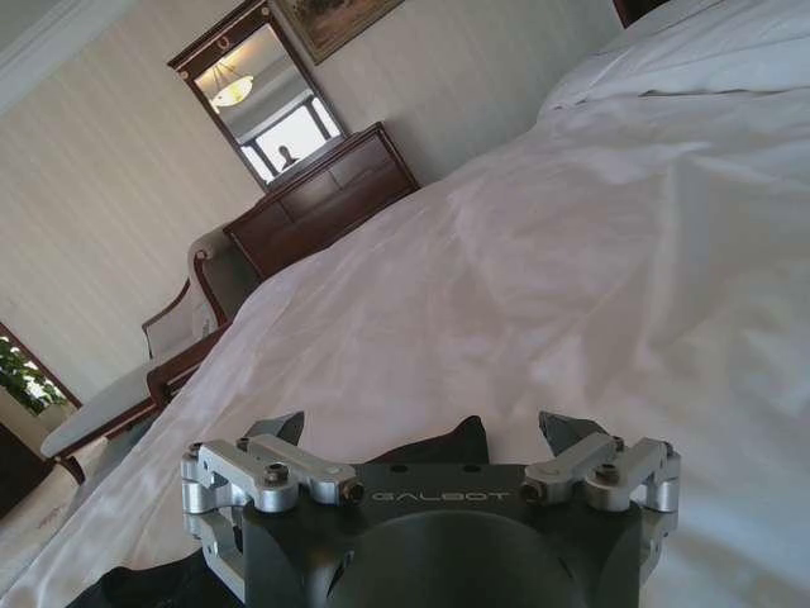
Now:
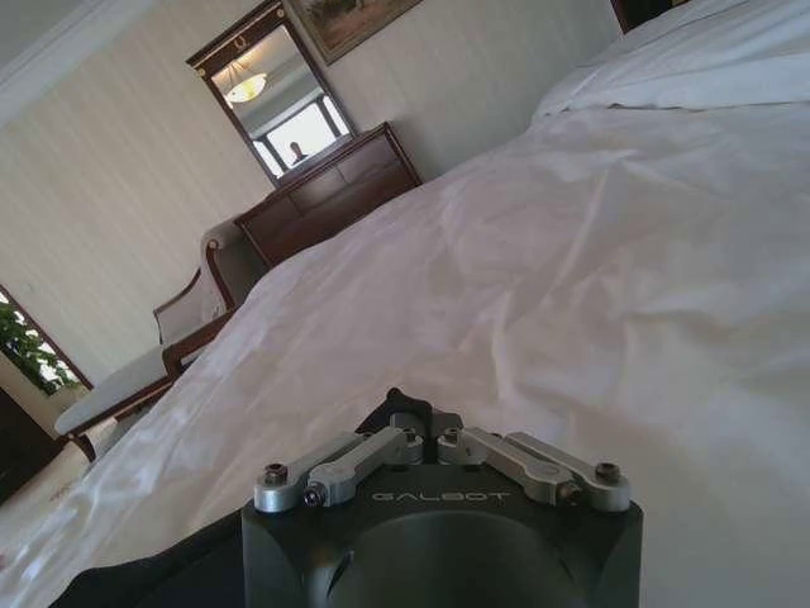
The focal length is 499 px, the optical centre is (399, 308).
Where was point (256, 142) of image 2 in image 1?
[244, 147]
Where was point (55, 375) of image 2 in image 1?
[42, 392]
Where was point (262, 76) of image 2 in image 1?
[249, 79]
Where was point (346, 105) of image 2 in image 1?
[336, 106]
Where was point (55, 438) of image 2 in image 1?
[43, 460]
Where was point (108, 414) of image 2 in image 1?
[97, 434]
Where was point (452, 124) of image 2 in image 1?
[447, 123]
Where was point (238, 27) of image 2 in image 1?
[221, 26]
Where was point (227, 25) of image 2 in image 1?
[209, 25]
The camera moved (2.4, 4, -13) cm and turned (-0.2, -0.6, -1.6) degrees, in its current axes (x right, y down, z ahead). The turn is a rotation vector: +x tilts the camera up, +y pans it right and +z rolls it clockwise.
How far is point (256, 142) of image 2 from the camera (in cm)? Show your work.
In image 1: (244, 147)
Lens distortion: small
With the camera's turn undone = (244, 147) rotated by (0.2, 0.6, 1.6) degrees = (254, 141)
Shift in x = 254 - 256 = -2 px, too small to triangulate
Estimated depth ≈ 340.8 cm
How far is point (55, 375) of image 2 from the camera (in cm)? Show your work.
In image 1: (42, 392)
Lens distortion: small
With the camera's turn undone = (42, 392) rotated by (0.2, 0.6, 1.6) degrees = (48, 380)
Shift in x = 48 - 55 = -7 px, too small to triangulate
Estimated depth ≈ 523.3 cm
